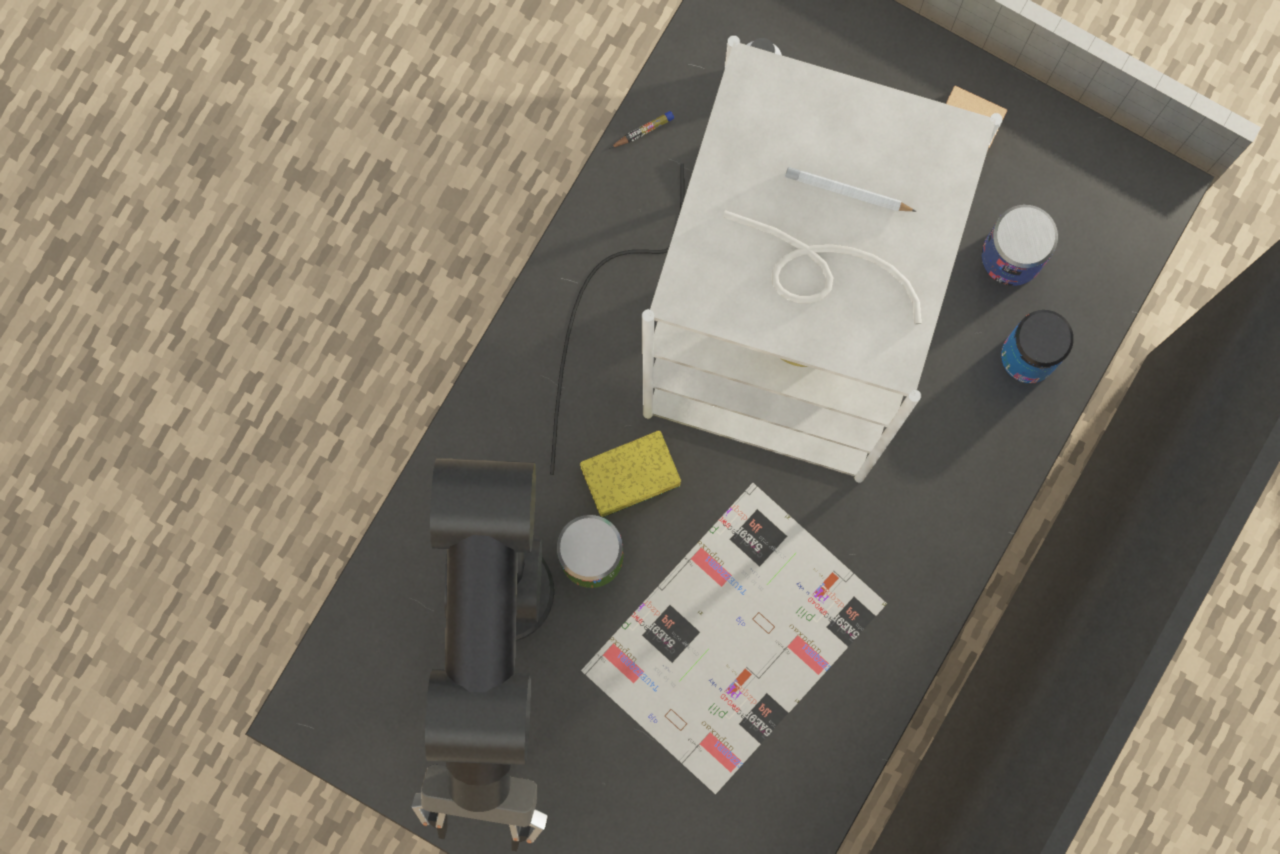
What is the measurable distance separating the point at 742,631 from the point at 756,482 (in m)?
0.175

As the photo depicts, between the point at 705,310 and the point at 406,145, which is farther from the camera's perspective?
the point at 406,145

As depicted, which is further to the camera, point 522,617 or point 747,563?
point 747,563

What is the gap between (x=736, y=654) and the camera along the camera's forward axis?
2.910 meters

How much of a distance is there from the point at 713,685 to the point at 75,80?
1695mm

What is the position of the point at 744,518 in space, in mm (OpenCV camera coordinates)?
(122, 107, 2933)

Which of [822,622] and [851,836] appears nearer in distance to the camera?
[822,622]

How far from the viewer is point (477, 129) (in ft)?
13.050

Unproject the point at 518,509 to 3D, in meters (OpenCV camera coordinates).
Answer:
(-0.121, 0.082, 2.497)

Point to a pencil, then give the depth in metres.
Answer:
[847, 190], 2.350 metres

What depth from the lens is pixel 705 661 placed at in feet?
9.543

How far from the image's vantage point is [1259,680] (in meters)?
3.849

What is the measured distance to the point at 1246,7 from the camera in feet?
13.134

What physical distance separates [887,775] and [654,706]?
3.338 ft

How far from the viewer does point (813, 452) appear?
2.929 meters

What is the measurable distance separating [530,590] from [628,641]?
243 millimetres

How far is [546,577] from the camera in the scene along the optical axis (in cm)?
288.9

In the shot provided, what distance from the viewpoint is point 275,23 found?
400.4 centimetres
